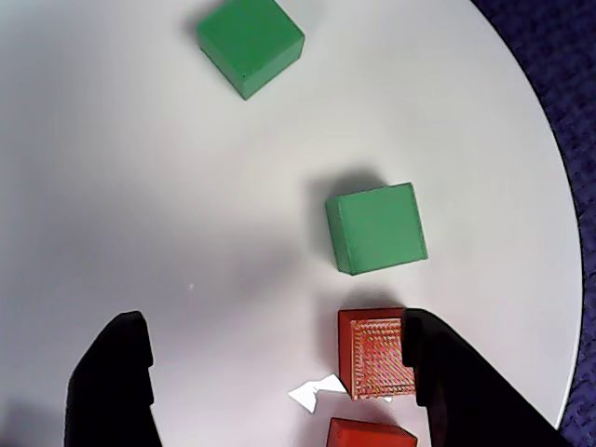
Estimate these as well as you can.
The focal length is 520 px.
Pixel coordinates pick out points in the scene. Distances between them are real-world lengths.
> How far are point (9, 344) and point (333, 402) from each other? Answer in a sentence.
It comes to 4.2 inches.
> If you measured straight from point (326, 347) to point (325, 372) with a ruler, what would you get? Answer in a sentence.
That's roughly 0.3 inches.
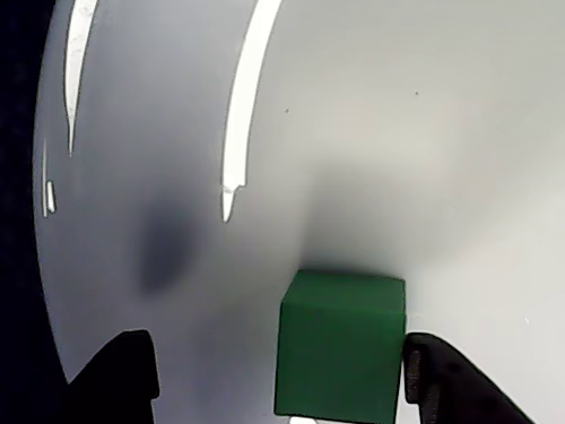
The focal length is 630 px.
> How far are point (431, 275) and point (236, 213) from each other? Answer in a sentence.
It comes to 1.5 inches.
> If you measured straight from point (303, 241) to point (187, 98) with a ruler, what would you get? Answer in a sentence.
That's roughly 1.3 inches.
